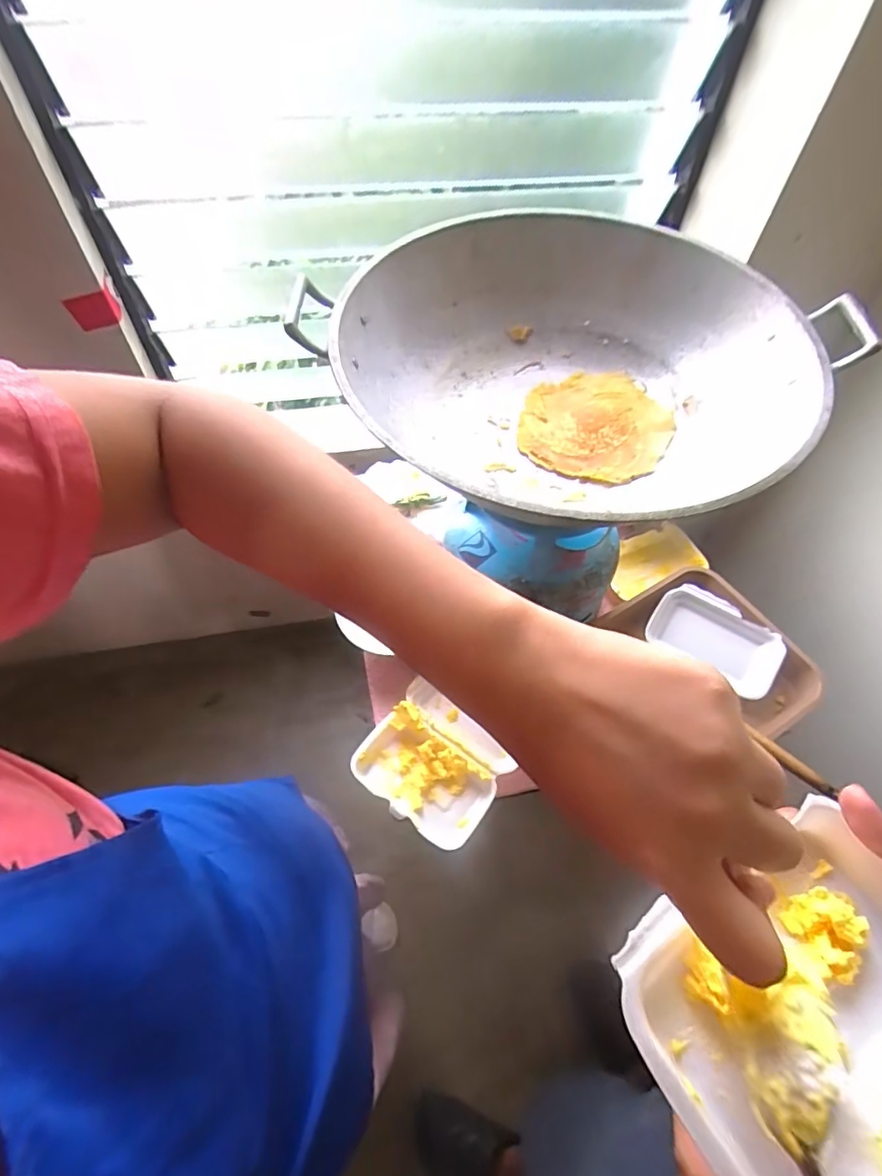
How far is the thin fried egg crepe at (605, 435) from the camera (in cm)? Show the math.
Edge pixels: (517, 429), (675, 429)
True span ≈ 17.9 cm
Span in pixels = 675 - 517 = 158 px
Focal length ≈ 540 px
Depth = focal length * true span / span in pixels = 540 * 17.9 / 158 = 61.2 cm
